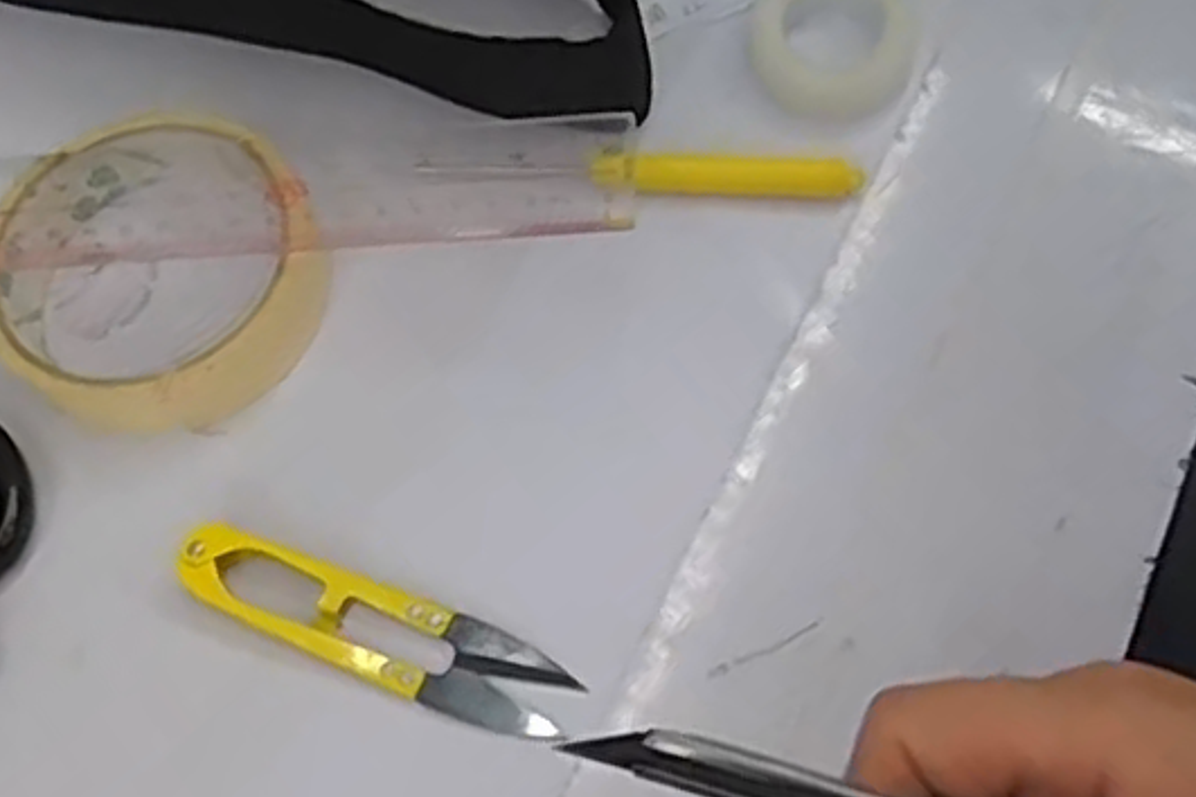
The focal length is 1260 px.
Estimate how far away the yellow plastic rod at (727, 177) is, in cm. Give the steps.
Opposite edges: (589, 171), (866, 181)
True size ≈ 7.9 cm
Apparent size = √((866 - 589)² + (181 - 171)²) = 277 px
Distance = focal length · true size / apparent size = 1260 · 7.9 / 277 = 35.9 cm
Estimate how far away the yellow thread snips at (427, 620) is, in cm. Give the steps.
Opposite edges: (175, 566), (560, 729)
True size ≈ 10.2 cm
Apparent size = √((560 - 175)² + (729 - 566)²) = 418 px
Distance = focal length · true size / apparent size = 1260 · 10.2 / 418 = 30.7 cm
